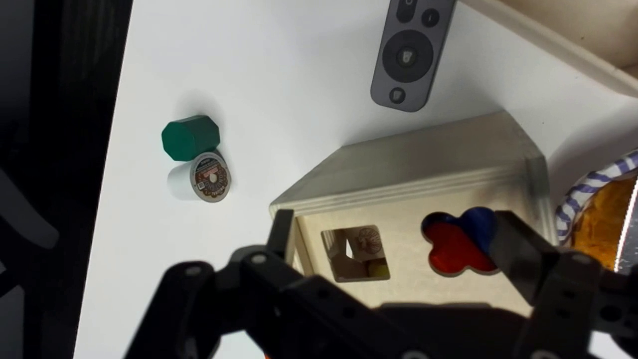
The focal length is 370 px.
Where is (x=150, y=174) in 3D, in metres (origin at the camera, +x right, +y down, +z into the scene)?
(-0.199, -0.008, 0.425)

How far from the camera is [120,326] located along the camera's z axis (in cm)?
54.1

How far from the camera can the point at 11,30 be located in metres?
1.27

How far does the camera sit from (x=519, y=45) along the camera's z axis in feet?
0.86

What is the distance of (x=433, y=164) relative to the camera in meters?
0.20

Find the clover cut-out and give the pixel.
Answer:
[455,245]

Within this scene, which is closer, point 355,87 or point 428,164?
point 428,164

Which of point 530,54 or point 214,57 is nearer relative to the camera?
point 530,54

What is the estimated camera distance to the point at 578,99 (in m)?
0.26

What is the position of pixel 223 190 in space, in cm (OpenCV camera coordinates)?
(-10.1, 0.9, 37.5)

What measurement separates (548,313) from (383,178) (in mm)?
120

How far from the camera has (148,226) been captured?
45.4 cm

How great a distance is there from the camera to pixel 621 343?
0.371 feet

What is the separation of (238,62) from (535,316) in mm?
322

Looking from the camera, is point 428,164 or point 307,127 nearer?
point 428,164

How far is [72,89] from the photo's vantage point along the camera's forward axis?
1493mm

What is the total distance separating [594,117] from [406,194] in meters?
0.18

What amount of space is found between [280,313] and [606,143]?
0.920 feet
